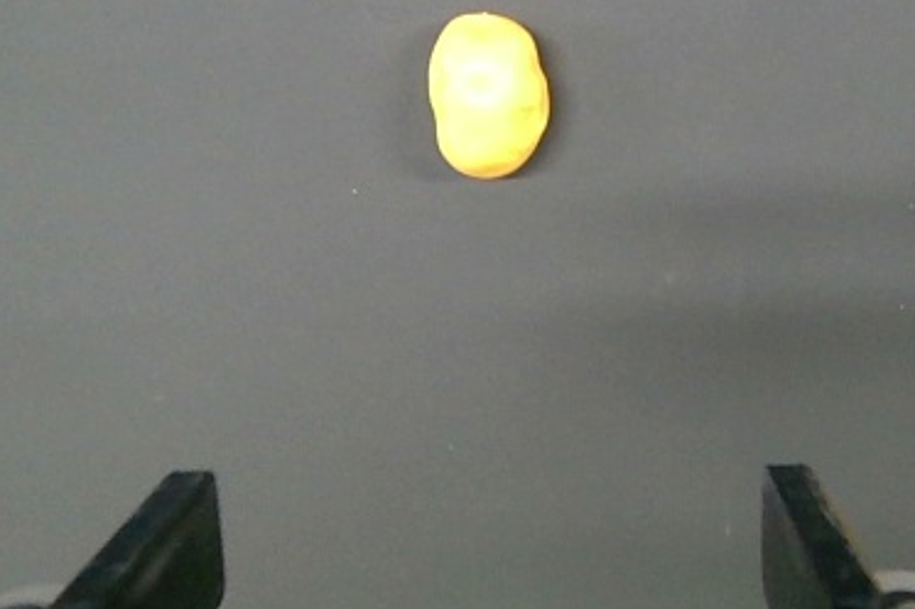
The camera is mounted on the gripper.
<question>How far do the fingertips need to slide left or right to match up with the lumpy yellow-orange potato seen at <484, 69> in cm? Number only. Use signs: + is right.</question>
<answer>-2.9</answer>
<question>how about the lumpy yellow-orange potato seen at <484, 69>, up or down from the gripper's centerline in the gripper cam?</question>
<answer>up</answer>
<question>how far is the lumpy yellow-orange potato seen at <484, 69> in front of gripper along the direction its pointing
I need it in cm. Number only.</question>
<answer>36.8</answer>
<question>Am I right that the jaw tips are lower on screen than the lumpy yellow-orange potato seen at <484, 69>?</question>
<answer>yes</answer>
